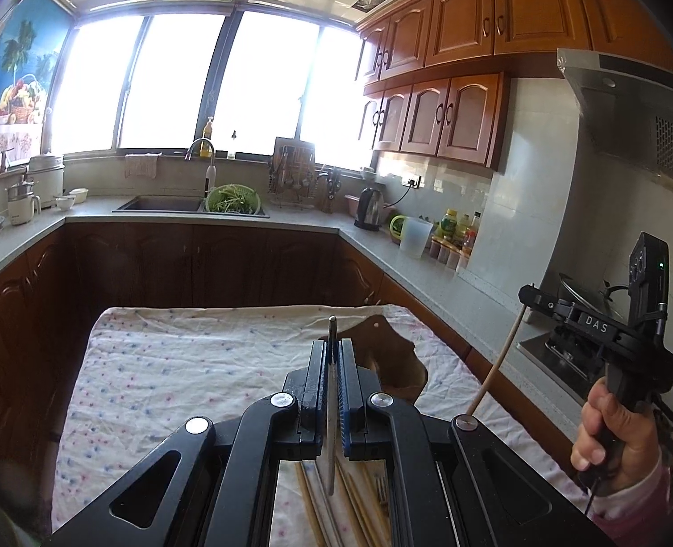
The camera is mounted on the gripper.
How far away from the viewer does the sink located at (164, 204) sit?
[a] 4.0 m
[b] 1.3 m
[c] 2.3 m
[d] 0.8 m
b
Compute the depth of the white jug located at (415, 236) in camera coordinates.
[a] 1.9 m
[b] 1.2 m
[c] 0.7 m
b
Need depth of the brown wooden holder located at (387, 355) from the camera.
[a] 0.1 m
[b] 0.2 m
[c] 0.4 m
c
